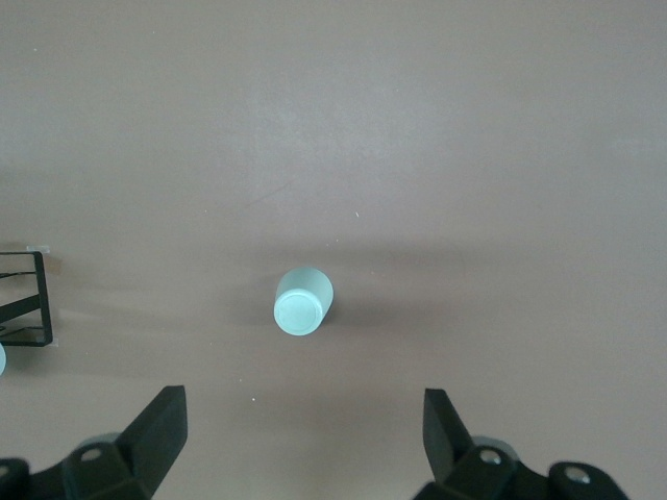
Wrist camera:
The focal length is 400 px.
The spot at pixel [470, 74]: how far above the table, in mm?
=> approx. 0 mm
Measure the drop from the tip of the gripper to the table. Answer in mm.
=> approx. 374 mm
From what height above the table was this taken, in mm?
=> approx. 525 mm
